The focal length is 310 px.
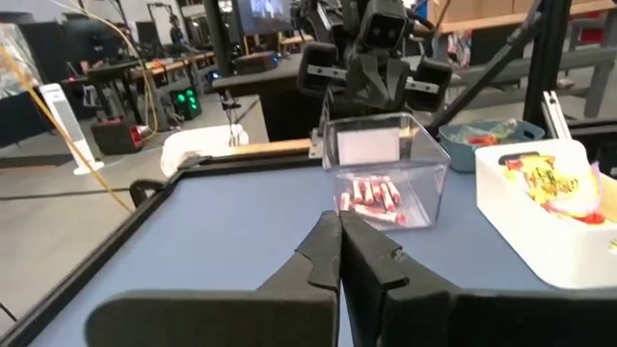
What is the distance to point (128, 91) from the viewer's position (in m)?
3.99

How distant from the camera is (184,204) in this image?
0.58 metres

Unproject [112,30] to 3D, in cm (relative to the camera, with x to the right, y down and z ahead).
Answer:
(-242.1, -178.4, 376.9)

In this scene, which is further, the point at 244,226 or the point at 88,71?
the point at 88,71

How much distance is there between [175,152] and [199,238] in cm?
142.5

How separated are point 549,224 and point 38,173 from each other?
4.79 meters

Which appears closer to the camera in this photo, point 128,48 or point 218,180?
point 218,180

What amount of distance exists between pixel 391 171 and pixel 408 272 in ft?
1.04

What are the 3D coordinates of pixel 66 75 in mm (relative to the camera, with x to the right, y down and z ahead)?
(-2968, -1225, 3746)

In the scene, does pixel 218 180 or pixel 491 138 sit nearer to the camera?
pixel 491 138

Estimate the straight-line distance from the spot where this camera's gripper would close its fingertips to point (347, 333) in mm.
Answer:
230

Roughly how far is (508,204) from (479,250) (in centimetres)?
6.3

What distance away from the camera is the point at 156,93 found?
4298 millimetres

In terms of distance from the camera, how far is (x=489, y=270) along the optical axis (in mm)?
342

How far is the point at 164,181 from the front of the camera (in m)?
0.63

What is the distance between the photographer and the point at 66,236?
2195 millimetres

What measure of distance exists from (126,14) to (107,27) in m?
0.52

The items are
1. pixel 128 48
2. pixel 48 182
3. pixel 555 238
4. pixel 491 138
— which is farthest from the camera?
pixel 128 48

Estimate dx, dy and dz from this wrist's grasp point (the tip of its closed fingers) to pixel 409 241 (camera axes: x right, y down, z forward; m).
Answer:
(0.118, 0.065, 0.296)

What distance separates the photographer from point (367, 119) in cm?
58.2

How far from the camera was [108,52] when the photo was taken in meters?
3.72

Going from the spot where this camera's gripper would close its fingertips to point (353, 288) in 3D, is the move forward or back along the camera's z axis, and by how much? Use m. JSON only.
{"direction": "back", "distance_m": 0.026}

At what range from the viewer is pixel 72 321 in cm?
36.0

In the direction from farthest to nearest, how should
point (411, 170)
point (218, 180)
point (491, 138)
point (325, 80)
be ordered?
point (218, 180), point (491, 138), point (325, 80), point (411, 170)

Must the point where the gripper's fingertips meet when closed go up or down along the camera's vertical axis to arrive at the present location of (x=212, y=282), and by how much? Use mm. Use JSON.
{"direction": "down", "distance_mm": 112}

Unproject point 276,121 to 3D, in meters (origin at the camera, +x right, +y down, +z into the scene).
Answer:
(-0.176, -0.278, 1.588)

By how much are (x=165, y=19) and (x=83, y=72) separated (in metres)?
1.35
